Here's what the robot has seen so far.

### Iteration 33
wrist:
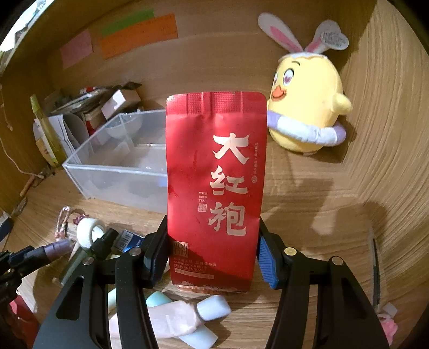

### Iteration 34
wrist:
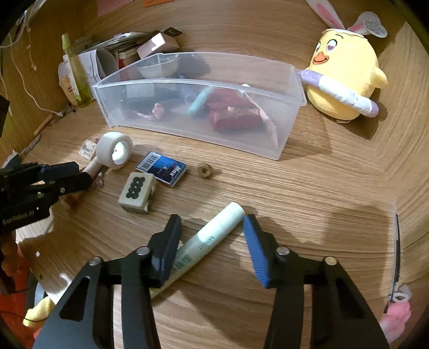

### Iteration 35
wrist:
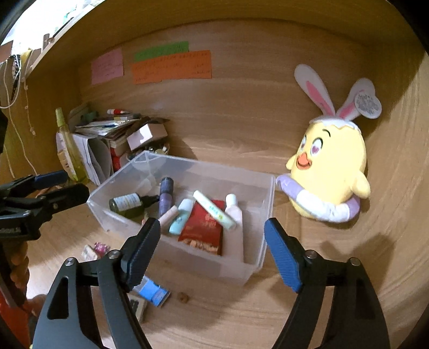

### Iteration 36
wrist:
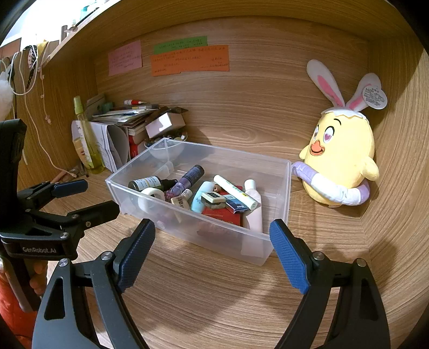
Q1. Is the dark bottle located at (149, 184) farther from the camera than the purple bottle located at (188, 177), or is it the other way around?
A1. The purple bottle

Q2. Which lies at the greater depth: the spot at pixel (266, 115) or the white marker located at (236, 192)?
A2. The spot at pixel (266, 115)

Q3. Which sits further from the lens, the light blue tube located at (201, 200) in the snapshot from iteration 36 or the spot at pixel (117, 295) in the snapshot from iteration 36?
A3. The light blue tube located at (201, 200) in the snapshot from iteration 36

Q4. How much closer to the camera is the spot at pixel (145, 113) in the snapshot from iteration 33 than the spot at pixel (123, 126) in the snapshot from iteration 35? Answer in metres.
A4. 0.050 meters

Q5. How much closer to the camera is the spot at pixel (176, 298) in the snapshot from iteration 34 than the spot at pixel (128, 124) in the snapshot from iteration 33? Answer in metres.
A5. 0.202 meters

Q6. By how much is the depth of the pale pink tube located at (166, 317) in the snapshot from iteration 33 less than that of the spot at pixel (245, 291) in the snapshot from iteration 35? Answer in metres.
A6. 0.082 meters

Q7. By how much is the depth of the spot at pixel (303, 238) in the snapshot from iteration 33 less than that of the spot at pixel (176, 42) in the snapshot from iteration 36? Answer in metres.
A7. 0.139 meters

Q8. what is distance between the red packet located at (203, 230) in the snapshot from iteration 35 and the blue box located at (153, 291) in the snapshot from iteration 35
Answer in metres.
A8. 0.112 meters

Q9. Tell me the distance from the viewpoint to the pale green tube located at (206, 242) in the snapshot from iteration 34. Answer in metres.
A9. 0.105 meters

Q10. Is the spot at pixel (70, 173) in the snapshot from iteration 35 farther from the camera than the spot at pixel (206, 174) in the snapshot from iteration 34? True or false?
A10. True

